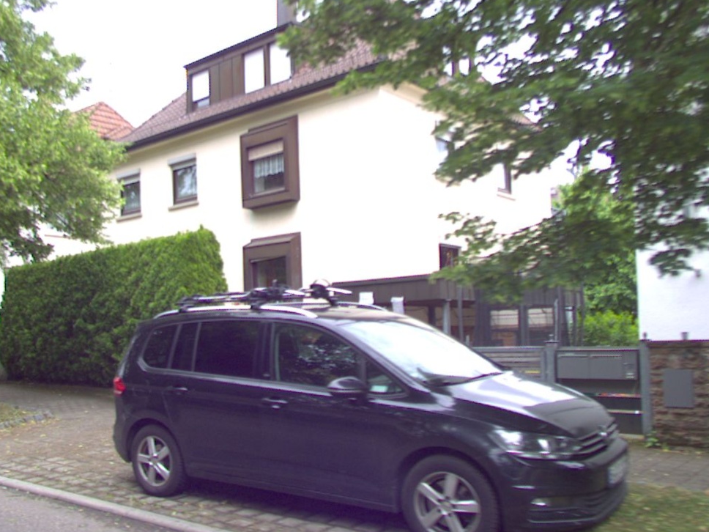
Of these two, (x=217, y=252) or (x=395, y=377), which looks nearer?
(x=395, y=377)

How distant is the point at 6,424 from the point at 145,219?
11748 millimetres

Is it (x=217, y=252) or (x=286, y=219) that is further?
(x=286, y=219)

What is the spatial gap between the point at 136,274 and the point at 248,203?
538cm

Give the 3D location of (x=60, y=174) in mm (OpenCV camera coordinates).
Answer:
(-4524, -1380, 10904)

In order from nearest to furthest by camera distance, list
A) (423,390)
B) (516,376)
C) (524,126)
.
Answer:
(524,126) → (423,390) → (516,376)

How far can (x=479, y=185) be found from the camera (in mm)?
20403

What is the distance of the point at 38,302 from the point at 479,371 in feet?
42.3

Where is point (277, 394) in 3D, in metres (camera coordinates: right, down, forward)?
(-0.59, 0.95, 5.49)

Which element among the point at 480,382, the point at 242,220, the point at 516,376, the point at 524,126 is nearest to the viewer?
the point at 524,126

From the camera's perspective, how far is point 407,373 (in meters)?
5.14

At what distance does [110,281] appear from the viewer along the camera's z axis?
45.9ft

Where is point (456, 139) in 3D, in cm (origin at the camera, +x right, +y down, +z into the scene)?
(61, -74, 463)

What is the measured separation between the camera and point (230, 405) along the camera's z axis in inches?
221

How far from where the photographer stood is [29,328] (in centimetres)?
1566

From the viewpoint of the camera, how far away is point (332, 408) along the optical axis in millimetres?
5168

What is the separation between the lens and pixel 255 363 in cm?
569

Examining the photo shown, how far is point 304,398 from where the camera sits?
5.34 meters

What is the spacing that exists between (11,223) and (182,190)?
8.68 m

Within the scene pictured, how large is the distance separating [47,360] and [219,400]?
1096 centimetres

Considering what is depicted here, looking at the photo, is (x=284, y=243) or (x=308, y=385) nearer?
(x=308, y=385)

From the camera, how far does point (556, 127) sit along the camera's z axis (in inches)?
179

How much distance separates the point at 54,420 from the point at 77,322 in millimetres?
3731
